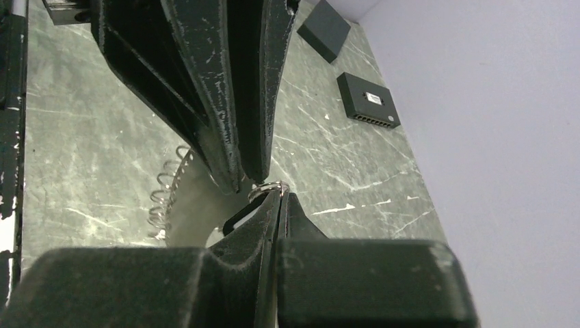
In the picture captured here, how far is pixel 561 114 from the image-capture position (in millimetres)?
515

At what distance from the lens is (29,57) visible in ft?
1.010

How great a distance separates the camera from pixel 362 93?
640mm

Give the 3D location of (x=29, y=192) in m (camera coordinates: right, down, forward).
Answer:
(-0.240, 0.027, 0.264)

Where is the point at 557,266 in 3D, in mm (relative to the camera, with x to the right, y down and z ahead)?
(463, 183, 518)

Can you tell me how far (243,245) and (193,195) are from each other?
4.09 inches

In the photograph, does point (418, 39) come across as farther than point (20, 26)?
Yes

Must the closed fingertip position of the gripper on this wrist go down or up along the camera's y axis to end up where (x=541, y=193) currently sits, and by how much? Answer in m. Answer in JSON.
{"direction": "down", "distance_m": 0.038}

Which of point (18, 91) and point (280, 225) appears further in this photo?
point (18, 91)

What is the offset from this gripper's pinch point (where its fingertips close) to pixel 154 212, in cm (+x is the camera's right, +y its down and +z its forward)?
(-14.6, 3.5, 16.9)

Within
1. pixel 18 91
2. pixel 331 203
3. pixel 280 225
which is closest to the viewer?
pixel 280 225

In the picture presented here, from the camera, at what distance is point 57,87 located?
1.022 feet

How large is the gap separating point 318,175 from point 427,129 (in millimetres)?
360

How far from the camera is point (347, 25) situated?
730 mm

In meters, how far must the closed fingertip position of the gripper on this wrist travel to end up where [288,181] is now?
0.302

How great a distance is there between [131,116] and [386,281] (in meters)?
0.381

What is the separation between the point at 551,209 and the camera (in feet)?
1.723

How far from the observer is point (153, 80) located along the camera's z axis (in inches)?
4.99

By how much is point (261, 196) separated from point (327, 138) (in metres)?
0.408

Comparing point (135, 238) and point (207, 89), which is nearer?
point (207, 89)

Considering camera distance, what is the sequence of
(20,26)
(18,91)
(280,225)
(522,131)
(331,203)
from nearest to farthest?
(280,225), (18,91), (20,26), (331,203), (522,131)

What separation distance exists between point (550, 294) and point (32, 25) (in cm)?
86.3

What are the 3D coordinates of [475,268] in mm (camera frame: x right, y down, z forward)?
(380, 224, 619)

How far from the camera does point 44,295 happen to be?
0.031m

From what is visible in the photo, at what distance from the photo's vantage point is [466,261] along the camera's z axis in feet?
2.082

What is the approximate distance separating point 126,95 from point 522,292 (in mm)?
741

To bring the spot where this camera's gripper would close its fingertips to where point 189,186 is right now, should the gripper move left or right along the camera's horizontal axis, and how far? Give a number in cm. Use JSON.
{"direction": "left", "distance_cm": 5.6}
